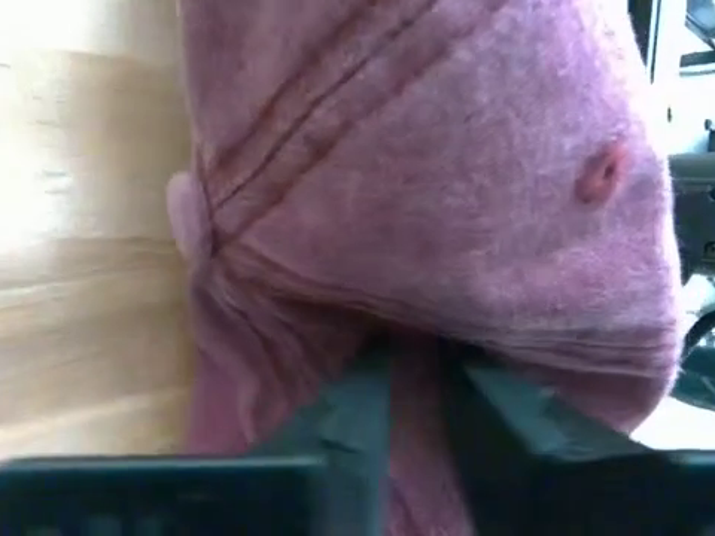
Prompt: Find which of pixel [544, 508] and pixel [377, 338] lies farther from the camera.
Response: pixel [377, 338]

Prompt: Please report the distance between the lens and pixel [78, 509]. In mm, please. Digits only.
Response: 36

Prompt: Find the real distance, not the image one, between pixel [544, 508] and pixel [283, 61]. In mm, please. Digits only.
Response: 78

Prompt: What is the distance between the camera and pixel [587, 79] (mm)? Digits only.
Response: 76

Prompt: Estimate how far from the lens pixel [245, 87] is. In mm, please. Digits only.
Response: 89

